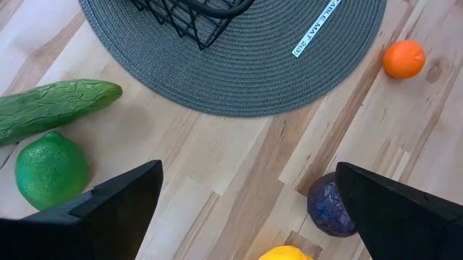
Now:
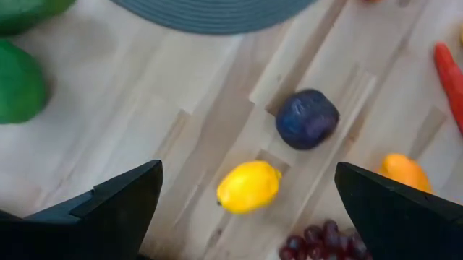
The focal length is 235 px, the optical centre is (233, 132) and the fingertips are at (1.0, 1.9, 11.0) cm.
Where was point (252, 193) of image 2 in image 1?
out of view
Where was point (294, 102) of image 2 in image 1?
[326, 187]
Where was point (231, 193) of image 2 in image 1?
out of view
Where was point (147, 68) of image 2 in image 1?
[181, 151]
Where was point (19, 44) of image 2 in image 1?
[69, 135]
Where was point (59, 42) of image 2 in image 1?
[103, 130]
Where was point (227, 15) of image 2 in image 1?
[258, 99]
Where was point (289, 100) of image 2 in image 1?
[319, 180]
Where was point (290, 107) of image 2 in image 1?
[321, 191]
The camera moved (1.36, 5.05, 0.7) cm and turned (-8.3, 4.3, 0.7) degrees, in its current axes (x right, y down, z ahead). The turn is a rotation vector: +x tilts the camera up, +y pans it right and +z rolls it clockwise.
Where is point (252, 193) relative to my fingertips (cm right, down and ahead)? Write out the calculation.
Match in image 1: out of view, so can't triangulate
Depth ≈ 22.7 cm
Right of the camera = (x - centre x) * depth / focal length = (252 - 233) * 22.7 / 235 = 1.8 cm
Down from the camera = (y - centre y) * depth / focal length = (193 - 132) * 22.7 / 235 = 5.9 cm
Offset = (right, down, depth) - fingertips = (1.8, 5.9, 22.7) - (1.0, 1.9, 11.0) = (0.8, 4.0, 11.7) cm
Is that point where the fingertips would close? no
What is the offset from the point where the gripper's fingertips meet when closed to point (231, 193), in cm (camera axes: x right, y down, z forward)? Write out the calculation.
Match in image 1: out of view, so can't triangulate
Depth ≈ 22.8 cm
Right of the camera = (x - centre x) * depth / focal length = (231 - 233) * 22.8 / 235 = -0.2 cm
Down from the camera = (y - centre y) * depth / focal length = (193 - 132) * 22.8 / 235 = 5.9 cm
Offset = (right, down, depth) - fingertips = (-0.2, 5.9, 22.8) - (1.0, 1.9, 11.0) = (-1.2, 4.0, 11.8) cm
Is that point where the fingertips would close? no
